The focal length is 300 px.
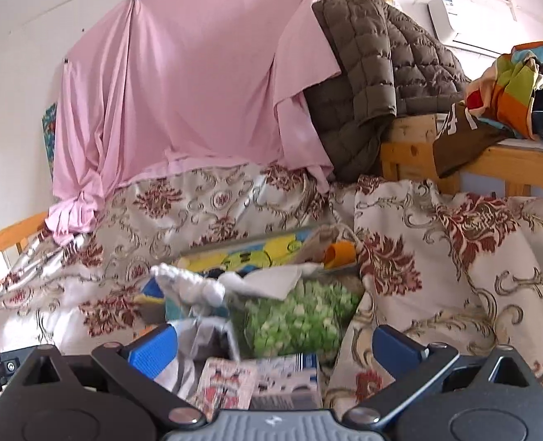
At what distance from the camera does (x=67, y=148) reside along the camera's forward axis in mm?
1102

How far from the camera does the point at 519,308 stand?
205mm

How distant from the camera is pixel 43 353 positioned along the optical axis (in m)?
0.066

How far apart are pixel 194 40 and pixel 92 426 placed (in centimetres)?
138.4

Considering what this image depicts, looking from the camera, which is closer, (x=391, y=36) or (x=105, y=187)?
(x=391, y=36)

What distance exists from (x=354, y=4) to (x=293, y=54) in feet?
0.931

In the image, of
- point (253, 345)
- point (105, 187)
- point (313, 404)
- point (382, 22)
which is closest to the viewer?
point (313, 404)

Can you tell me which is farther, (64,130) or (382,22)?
(64,130)

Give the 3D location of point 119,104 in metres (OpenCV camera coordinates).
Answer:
(-0.628, -0.499, 1.099)

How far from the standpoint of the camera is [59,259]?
595mm

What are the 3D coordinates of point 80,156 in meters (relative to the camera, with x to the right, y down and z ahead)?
(-0.824, -0.300, 1.120)

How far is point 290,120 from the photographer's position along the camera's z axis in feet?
3.046

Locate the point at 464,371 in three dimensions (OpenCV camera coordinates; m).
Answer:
(0.056, 0.042, 0.066)

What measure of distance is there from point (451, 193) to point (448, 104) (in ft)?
1.111

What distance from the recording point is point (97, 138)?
110.8cm

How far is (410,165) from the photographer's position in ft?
2.350

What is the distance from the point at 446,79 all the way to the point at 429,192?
0.506 m

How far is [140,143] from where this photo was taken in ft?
3.703

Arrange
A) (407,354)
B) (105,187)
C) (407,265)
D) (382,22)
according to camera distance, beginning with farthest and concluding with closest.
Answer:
(105,187), (382,22), (407,265), (407,354)

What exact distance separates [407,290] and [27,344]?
0.566 meters

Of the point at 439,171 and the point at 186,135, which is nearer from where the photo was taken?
the point at 439,171

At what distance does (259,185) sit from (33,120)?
1.249m

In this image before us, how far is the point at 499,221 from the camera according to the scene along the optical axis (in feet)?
1.010
